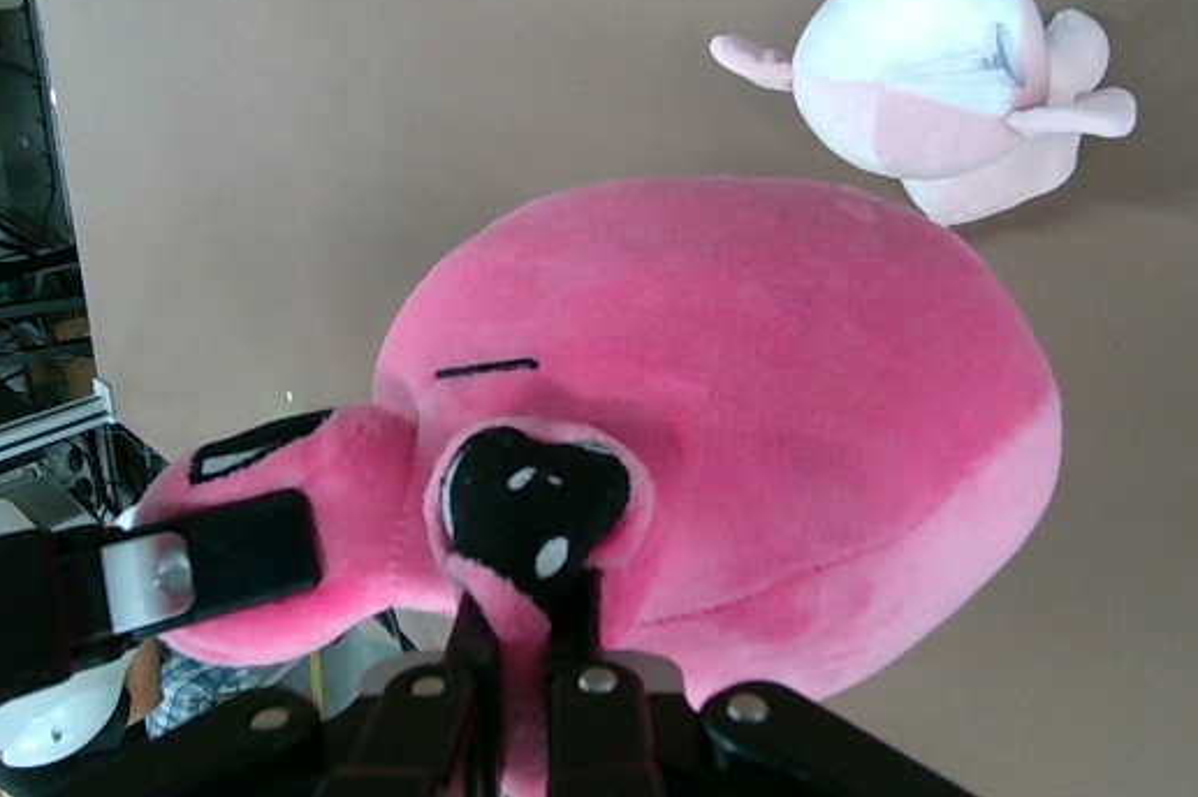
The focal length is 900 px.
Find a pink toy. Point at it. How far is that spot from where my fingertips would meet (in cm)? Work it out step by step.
Where the fingertips would meet: pixel (535, 610), depth ~ 16.4 cm
Pink toy: pixel (761, 401), depth ~ 16.4 cm
Forward = object depth - fingertip depth = 16.4 - 16.4 = 0.0 cm
Right of the fingertips ~ 4.1 cm
Down from the fingertips ~ -3.8 cm
Straight-line distance = sqrt(forward**2 + right**2 + down**2) = sqrt(0.0**2 + 4.1**2 + (-3.8)**2) = 5.6 cm
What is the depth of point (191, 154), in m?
1.081
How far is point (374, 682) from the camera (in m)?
0.124
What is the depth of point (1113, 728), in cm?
53.7
